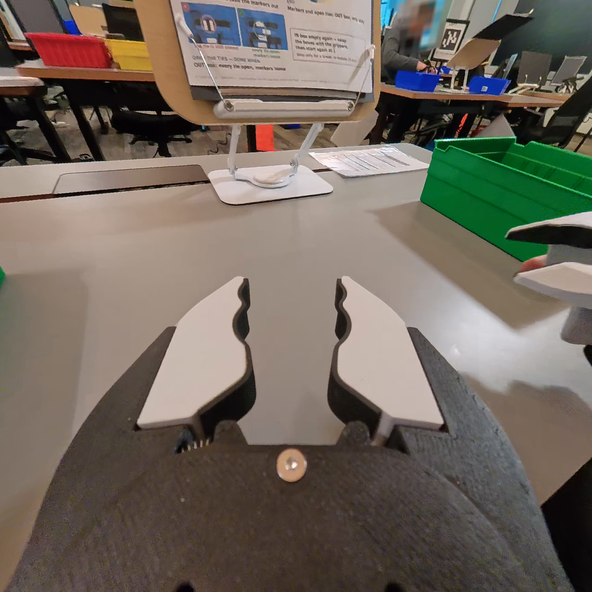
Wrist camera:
Comparing the instruction sheet seen at x=278, y=48 with the laminated sheet seen at x=368, y=162, the nearer to the camera is the instruction sheet.
The difference in camera distance, the green bin seen at x=496, y=192 minus the spot at x=226, y=543, is 32cm.
A string stretched from the instruction sheet seen at x=278, y=48 to the green bin seen at x=496, y=192 would measure 36cm.
The spot at x=290, y=191 appears at a camera distance of 48cm.
As far as I can tell, the bare grey table seen at x=288, y=243 is 36cm from the camera.
In this photo, of the spot at x=357, y=291 and the spot at x=333, y=80, the one closer to the camera is the spot at x=357, y=291.
In camera coordinates, the spot at x=346, y=140 has a depth of 256cm.
